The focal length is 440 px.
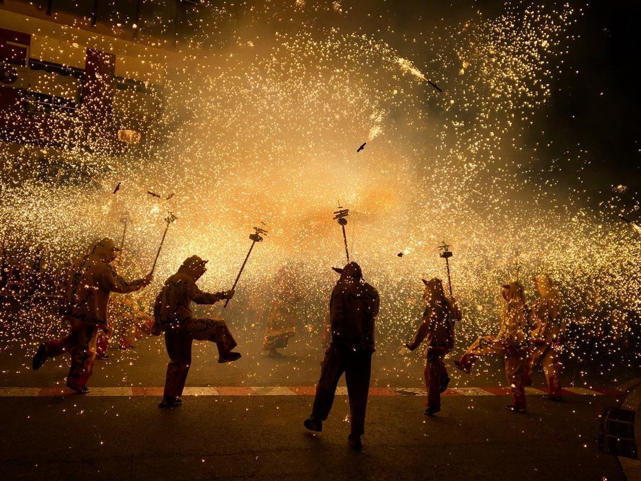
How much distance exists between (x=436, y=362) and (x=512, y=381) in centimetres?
122

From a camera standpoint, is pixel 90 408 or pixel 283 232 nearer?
pixel 90 408

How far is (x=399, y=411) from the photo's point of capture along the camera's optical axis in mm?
5017

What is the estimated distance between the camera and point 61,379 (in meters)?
5.27

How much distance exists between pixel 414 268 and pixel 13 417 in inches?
483

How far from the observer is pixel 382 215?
41.2 ft

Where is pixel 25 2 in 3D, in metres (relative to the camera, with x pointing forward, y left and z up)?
(10.82, 7.21, 5.82)

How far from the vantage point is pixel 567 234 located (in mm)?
14138

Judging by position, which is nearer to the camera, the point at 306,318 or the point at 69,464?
the point at 69,464

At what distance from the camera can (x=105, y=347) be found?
272 inches

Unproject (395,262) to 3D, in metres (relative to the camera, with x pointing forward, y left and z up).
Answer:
(14.36, -2.43, -0.72)

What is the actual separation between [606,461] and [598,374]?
612cm

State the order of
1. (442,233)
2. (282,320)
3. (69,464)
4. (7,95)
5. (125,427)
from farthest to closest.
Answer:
1. (442,233)
2. (7,95)
3. (282,320)
4. (125,427)
5. (69,464)

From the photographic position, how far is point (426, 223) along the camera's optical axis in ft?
43.8

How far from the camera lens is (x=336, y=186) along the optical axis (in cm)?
1178

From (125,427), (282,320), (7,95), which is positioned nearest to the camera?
(125,427)

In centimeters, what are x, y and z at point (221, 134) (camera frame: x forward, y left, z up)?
(1233, 274, 296)

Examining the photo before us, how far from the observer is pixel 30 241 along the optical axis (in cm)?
1128

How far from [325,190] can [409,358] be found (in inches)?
192

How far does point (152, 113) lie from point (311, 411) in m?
10.4

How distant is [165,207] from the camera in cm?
1336

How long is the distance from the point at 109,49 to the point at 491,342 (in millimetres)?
12085

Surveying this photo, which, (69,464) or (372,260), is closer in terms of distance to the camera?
(69,464)
